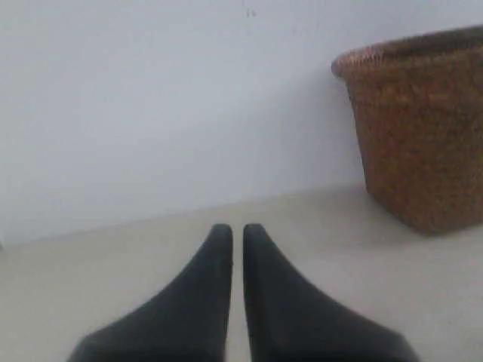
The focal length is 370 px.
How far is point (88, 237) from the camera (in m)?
0.67
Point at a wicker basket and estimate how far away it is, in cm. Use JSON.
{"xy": [423, 136], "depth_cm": 46.2}
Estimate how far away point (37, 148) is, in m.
0.65
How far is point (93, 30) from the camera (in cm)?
58.2
